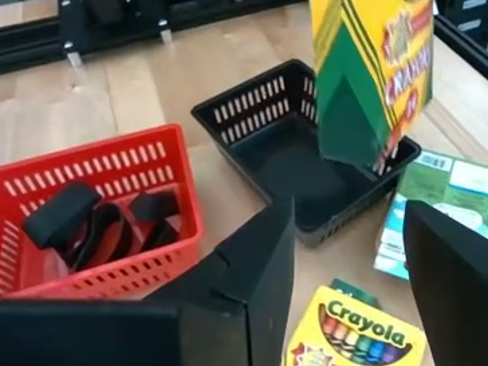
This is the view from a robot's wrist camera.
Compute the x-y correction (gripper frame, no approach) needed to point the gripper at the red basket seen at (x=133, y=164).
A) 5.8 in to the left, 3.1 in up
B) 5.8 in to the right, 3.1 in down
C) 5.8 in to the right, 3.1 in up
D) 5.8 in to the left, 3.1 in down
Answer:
D
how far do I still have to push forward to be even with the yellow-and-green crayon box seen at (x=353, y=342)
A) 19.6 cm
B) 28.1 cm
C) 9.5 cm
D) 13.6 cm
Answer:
C
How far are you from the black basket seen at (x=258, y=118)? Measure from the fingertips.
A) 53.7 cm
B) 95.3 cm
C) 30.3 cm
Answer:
C
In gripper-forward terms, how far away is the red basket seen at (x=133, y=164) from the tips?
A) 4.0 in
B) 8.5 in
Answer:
B
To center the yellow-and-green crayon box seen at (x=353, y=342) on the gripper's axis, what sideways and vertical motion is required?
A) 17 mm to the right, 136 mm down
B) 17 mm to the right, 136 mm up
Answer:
A
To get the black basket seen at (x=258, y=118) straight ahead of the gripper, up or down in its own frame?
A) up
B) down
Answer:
B
